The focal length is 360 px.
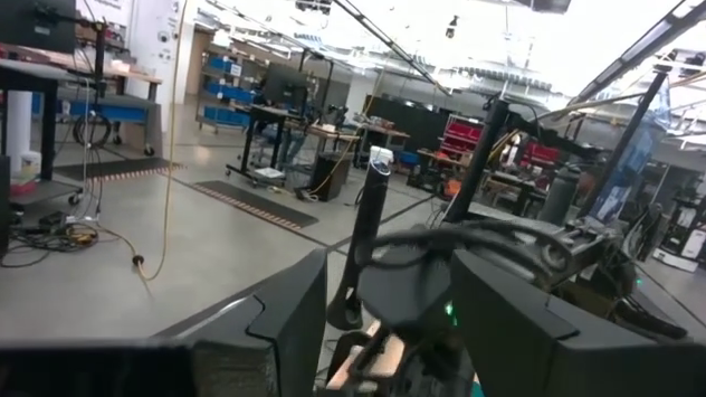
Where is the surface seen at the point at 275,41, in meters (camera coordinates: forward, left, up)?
(5.522, 1.183, 2.382)

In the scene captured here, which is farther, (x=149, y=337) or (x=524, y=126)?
(x=149, y=337)

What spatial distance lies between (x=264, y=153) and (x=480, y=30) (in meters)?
3.46

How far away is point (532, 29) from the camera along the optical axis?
4635 millimetres

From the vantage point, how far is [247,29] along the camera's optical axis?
5469mm

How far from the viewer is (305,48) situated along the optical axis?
5.47m

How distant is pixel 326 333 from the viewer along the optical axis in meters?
2.07

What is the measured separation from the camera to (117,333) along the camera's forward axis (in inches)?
65.53

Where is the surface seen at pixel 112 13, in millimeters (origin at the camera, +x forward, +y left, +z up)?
(4429, 2945, 2255)

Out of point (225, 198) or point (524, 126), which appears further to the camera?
point (225, 198)

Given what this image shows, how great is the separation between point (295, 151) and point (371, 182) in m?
2.94

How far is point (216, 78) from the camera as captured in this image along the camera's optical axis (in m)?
5.44

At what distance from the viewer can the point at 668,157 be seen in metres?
5.16

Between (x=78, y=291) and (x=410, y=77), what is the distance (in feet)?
16.10

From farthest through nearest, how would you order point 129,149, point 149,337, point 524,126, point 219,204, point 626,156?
point 129,149
point 219,204
point 149,337
point 524,126
point 626,156

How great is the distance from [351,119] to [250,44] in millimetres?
1882

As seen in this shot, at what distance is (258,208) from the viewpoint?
3.64 metres

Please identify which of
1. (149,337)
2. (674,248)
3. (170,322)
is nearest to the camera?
(149,337)

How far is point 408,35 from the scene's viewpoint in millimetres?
5216

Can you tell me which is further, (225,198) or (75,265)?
(225,198)

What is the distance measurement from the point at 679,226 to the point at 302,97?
5803 mm

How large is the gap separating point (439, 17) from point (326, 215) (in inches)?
131.06

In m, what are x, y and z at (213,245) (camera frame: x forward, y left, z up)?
(2.700, 1.036, -0.350)
